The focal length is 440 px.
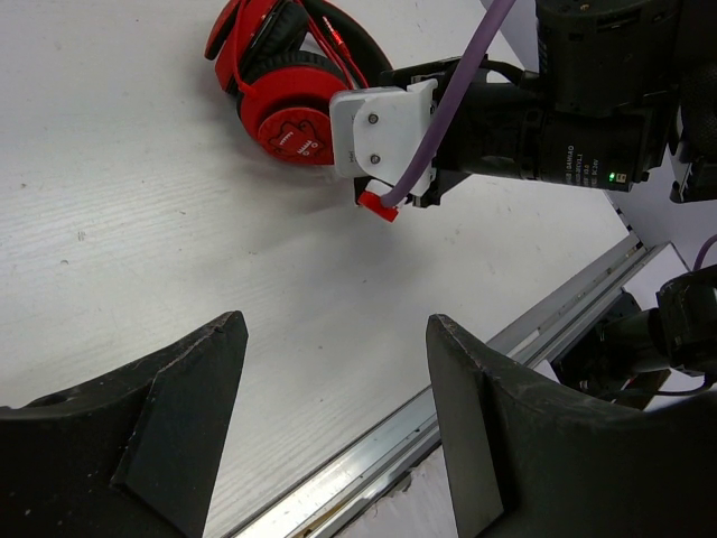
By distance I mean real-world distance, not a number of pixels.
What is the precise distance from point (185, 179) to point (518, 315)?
1.105ft

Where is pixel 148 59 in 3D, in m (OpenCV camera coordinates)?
(-0.160, -0.170, 0.346)

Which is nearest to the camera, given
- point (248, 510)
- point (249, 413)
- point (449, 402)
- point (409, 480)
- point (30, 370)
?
point (449, 402)

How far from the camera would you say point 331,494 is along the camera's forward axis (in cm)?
29.1

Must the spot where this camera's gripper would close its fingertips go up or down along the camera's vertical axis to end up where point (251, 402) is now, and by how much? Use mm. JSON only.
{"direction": "down", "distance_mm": 68}

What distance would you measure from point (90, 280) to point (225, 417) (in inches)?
7.52

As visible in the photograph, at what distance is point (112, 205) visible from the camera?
292 millimetres

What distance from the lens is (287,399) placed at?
11.82 inches

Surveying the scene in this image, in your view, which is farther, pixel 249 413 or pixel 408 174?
pixel 249 413

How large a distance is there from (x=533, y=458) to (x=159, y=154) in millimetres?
329

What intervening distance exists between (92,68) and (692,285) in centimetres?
53.1

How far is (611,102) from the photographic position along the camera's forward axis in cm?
19.9

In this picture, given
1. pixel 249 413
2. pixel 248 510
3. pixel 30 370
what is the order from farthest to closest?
pixel 249 413, pixel 248 510, pixel 30 370

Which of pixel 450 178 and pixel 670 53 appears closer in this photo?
pixel 670 53

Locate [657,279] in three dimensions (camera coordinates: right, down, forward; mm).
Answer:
(431, 9, 611)

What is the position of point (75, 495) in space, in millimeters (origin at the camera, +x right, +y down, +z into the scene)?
(-40, 32, 63)

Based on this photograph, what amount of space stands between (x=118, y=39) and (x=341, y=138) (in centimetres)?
24.1

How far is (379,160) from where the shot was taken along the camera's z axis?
221 mm

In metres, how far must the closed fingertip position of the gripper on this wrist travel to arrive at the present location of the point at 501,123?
0.163

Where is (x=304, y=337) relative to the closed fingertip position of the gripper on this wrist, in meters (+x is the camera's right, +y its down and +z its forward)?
(-0.028, 0.031, 0.174)

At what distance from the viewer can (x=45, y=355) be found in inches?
9.58

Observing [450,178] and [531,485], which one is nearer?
[531,485]

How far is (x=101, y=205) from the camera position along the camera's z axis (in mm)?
288

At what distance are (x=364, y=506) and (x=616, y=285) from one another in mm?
447

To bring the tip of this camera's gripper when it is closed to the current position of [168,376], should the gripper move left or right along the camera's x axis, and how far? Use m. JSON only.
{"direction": "left", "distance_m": 0.032}

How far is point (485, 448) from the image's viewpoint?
0.273 ft

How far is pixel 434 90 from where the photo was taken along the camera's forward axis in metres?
0.234
